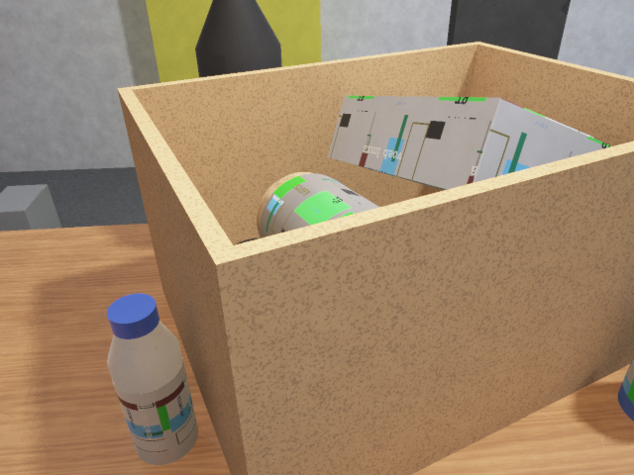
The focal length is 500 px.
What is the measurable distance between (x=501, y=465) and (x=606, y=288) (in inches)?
5.84

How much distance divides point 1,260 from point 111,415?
313mm

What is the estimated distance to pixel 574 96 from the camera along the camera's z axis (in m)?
0.47

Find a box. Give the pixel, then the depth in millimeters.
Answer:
[450,139], 339 millimeters

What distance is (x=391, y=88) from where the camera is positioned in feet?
1.77

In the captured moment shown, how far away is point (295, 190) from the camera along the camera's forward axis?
38.5cm

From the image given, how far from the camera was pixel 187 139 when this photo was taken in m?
0.47

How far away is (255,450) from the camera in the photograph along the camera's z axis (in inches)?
10.44

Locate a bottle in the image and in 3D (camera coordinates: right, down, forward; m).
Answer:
[151, 381], at (-0.108, 0.094, 0.324)

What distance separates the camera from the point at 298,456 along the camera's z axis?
0.936 ft

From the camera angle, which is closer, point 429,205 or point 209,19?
point 429,205

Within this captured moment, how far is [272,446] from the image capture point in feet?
0.89

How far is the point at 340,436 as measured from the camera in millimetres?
295

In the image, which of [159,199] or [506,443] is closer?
[159,199]

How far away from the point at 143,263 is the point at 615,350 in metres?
0.49

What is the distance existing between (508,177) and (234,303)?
0.16 metres

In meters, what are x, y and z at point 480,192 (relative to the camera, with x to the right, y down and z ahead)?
(0.082, -0.023, 0.249)

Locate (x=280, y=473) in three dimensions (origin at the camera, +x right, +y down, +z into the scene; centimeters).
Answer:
(-2.1, 13.5, 28.5)
